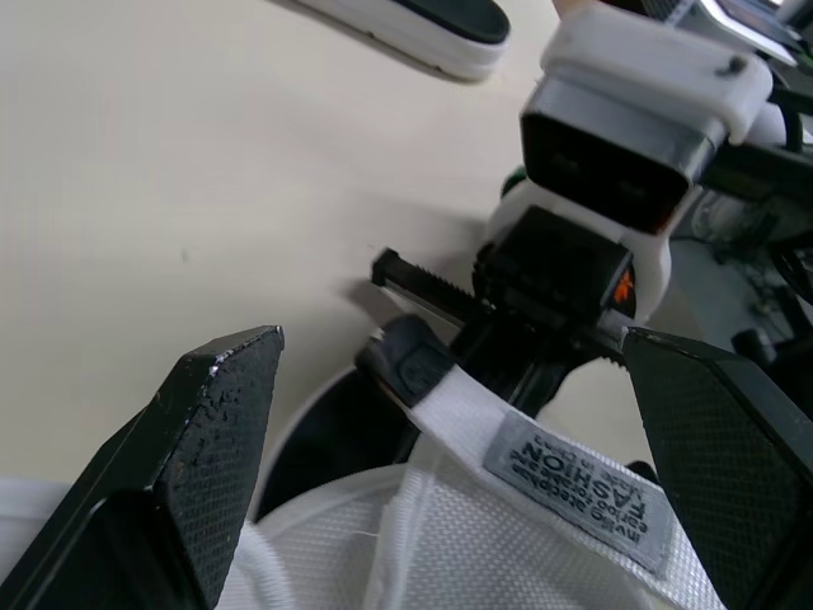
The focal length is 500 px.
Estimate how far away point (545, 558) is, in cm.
10.1
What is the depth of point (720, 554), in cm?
7.0
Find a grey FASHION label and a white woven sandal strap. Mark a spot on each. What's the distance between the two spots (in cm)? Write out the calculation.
Grey FASHION label: pixel (574, 489), depth ≈ 10.6 cm
White woven sandal strap: pixel (459, 420), depth ≈ 11.4 cm
Difference across the image ≈ 2.7 cm
Depth difference = 11.4 - 10.6 = 0.8 cm
Total distance = √(difference across the image² + depth difference²) = √(2.7² + 0.8²) = 2.8 cm
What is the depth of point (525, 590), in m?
0.098
